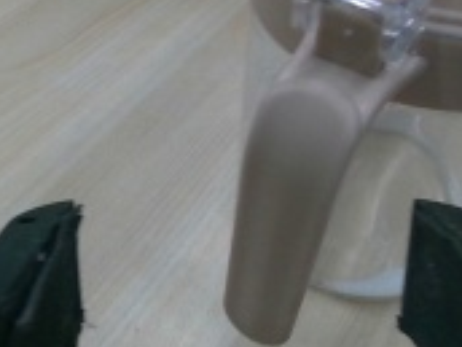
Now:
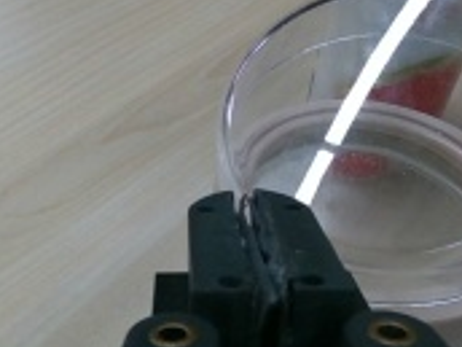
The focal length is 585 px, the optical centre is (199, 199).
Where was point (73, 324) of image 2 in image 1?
[77, 173]
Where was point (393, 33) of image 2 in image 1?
out of view
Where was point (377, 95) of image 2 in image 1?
out of view
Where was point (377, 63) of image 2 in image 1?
out of view
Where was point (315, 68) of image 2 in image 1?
out of view
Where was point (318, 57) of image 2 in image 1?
out of view
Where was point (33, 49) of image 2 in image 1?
out of view
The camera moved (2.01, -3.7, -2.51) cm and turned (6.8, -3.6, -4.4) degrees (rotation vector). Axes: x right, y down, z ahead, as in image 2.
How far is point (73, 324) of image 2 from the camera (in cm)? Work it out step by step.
Same point in image 1: (77, 173)
Lens distortion: small
With the camera's turn undone = (77, 173) rotated by (-6.8, 3.6, 4.4) degrees = (114, 235)
Disparity in y = 235 - 324 = -89 px
Pixels from centre = 235 - 199 = 36 px
Depth = (focal length × move down - pixels from centre × move ahead) / disparity = (585 × (-3.7) - 36 × (-2.51)) / (-89) = (-2164.5 - (-90.36)) / (-89) = -2074.14 / (-89) = 23.3 cm
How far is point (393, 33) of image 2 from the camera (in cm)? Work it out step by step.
Same point in image 1: out of view, so can't triangulate
Depth by eye ≈ 16.3 cm
